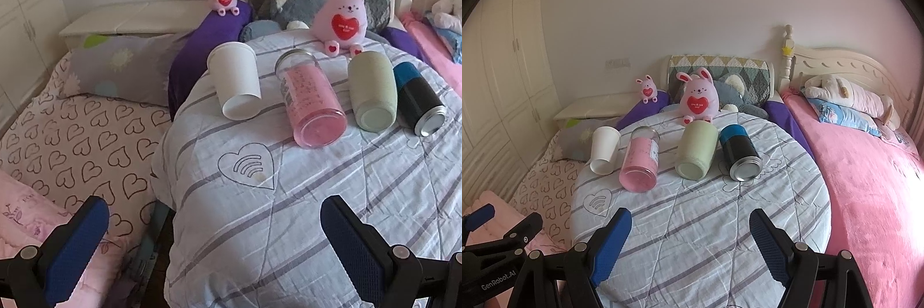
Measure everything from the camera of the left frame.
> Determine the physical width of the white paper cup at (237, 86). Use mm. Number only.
61
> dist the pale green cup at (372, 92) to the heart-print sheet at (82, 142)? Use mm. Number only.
975
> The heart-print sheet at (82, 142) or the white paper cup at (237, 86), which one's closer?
white paper cup
